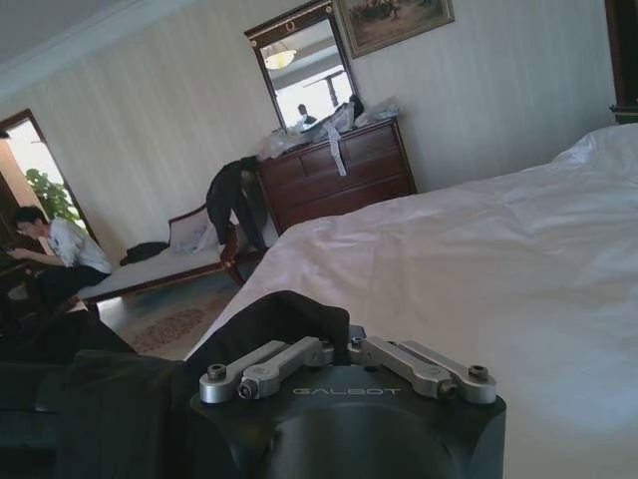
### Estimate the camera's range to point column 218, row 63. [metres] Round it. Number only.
3.35

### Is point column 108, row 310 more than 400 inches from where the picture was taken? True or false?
false

